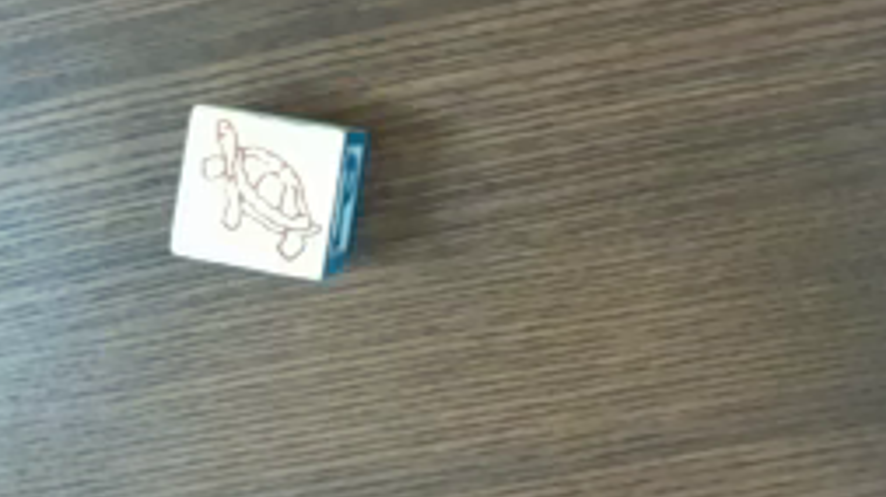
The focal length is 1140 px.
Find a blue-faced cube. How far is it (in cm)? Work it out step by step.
Location: (274, 166)
Edge pixels: (257, 267), (282, 115)
Span in pixels = √((282 − 257)² + (267 − 115)²) = 154 px
Physical span ≈ 2.9 cm
Depth = focal length × physical span ÷ span in pixels = 1140 × 2.9 ÷ 154 = 21.5 cm
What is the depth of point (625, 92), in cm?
24.1
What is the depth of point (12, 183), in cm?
25.2
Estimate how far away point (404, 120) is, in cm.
24.5
